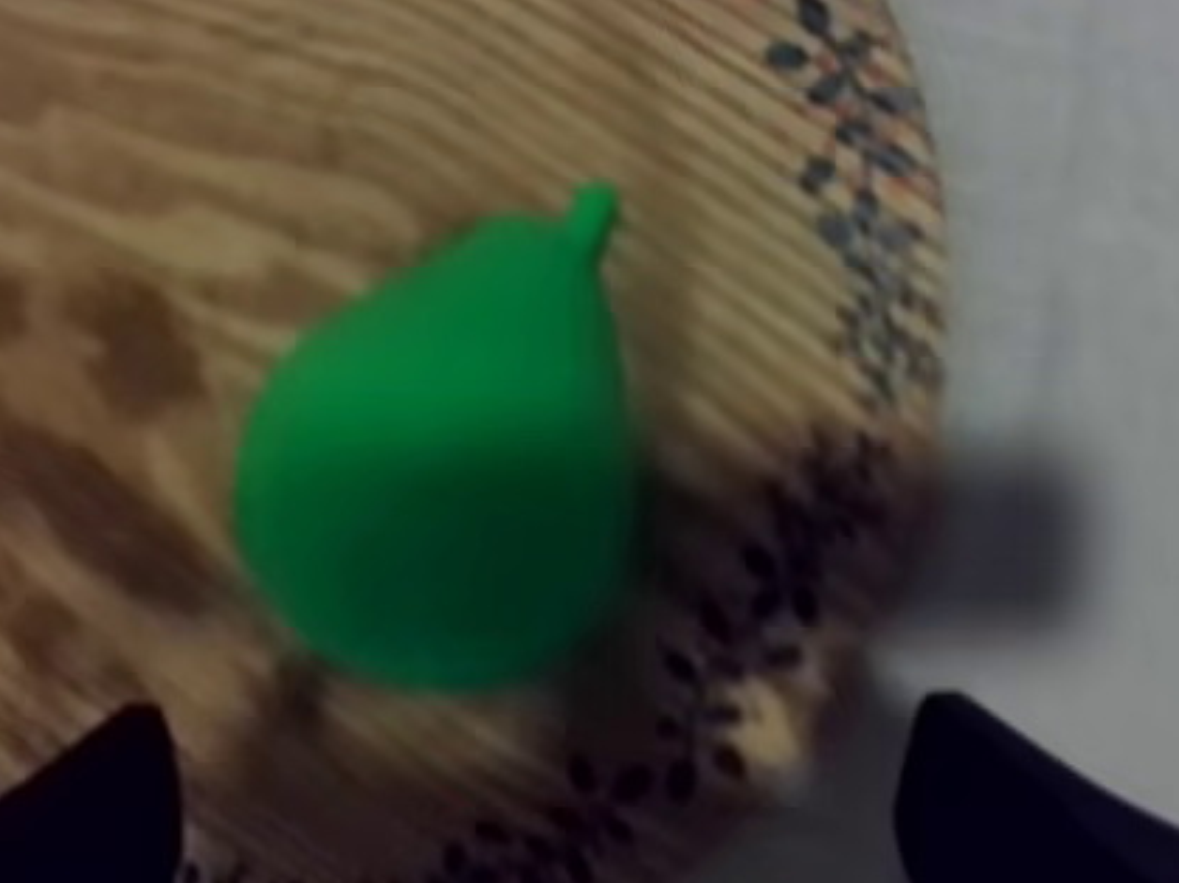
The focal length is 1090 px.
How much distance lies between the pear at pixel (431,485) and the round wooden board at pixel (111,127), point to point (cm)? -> 13.2 cm
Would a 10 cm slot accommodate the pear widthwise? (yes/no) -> yes
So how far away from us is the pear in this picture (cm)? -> 16.7 cm
